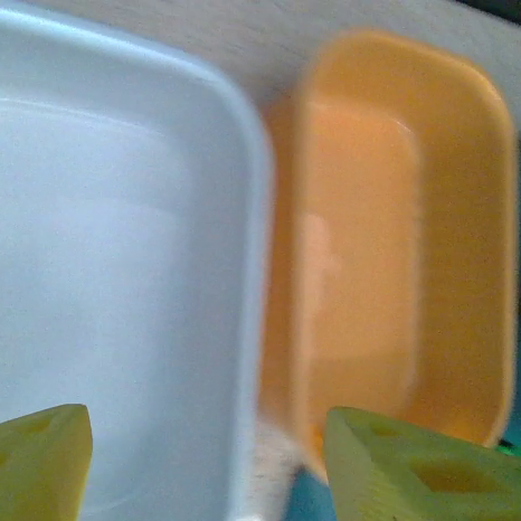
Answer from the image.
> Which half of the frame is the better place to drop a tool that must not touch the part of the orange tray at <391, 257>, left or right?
Left.
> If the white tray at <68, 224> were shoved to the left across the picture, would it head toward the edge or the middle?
The edge.
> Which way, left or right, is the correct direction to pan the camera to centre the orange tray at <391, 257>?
Right.
